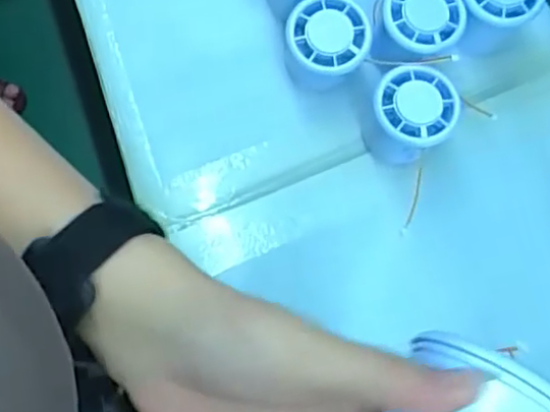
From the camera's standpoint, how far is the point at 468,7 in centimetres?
46.2

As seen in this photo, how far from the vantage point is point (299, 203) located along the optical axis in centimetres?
47.4

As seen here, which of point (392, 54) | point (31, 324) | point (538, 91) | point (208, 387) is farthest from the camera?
point (538, 91)

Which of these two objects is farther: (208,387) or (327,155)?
(327,155)

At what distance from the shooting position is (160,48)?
491 millimetres

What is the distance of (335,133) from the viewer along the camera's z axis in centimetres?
49.0

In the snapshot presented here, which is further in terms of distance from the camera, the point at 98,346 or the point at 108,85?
the point at 108,85

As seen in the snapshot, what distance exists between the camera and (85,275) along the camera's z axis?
0.225 meters

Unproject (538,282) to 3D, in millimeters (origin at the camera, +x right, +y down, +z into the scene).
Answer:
(177, 51, 464)

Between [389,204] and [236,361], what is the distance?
289 millimetres

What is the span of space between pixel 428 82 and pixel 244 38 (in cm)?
14.0

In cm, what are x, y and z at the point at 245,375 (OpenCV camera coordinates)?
(-0.9, 5.2, 20.6)

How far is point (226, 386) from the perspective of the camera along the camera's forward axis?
21.2cm

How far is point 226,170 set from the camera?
0.476 metres

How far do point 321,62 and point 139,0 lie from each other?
0.516 feet

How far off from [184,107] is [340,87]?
11.6 centimetres

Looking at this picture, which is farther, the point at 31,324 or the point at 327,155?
the point at 327,155

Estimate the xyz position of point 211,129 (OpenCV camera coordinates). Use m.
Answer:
(-0.046, -0.056, 0.481)

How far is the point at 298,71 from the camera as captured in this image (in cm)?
49.0

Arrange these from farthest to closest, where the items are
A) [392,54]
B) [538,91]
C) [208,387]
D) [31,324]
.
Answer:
[538,91] > [392,54] > [208,387] > [31,324]

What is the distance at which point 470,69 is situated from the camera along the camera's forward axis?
1.651 ft
